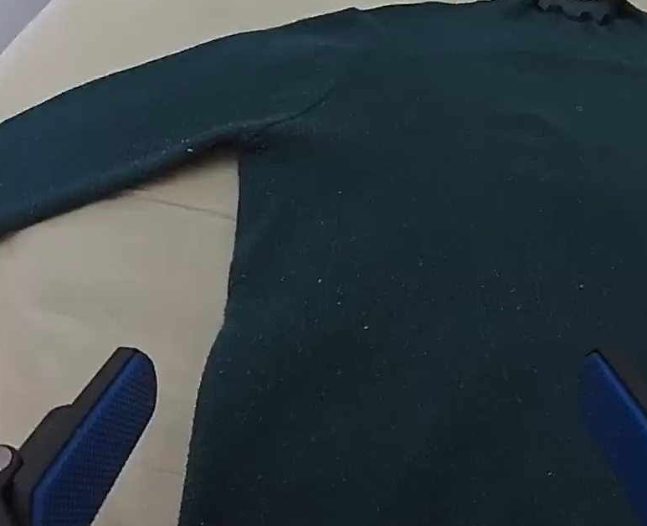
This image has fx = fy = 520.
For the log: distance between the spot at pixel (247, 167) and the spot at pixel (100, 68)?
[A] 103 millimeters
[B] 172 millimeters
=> B
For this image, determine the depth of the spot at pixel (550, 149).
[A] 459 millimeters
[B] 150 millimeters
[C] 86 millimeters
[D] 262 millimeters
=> D
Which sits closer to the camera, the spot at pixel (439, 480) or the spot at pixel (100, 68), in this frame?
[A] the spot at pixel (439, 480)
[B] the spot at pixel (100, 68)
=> A
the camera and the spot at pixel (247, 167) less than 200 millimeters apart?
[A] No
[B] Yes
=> A
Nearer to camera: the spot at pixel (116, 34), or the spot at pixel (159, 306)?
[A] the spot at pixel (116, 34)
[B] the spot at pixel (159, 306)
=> B
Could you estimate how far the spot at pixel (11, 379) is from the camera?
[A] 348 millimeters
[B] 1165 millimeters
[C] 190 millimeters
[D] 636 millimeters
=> C
